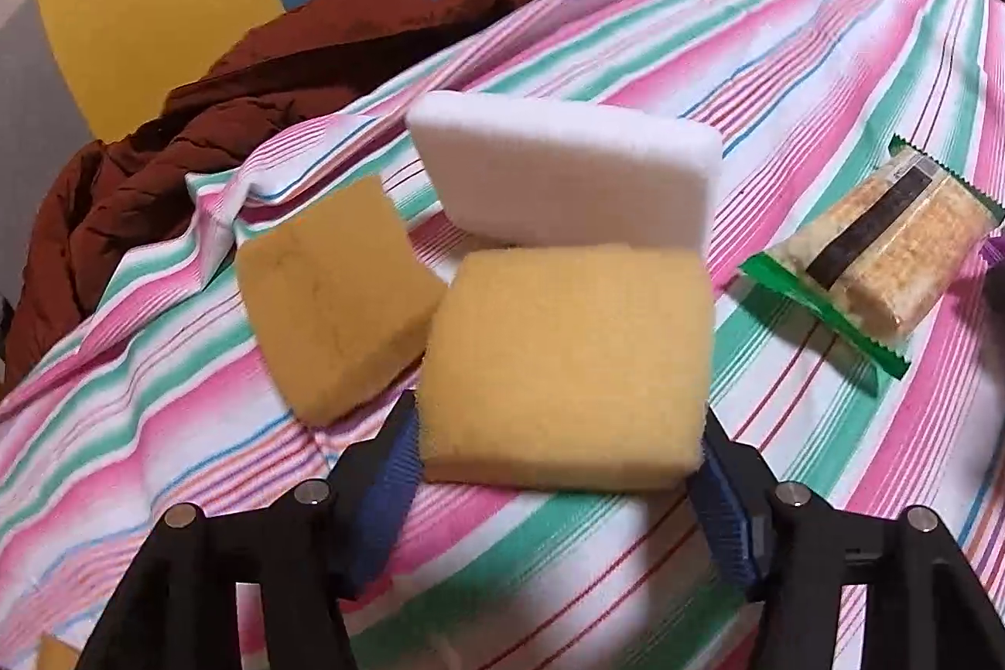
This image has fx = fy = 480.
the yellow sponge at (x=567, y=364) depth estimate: 0.10 m
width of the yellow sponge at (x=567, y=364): 0.07 m
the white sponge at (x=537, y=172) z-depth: 0.13 m
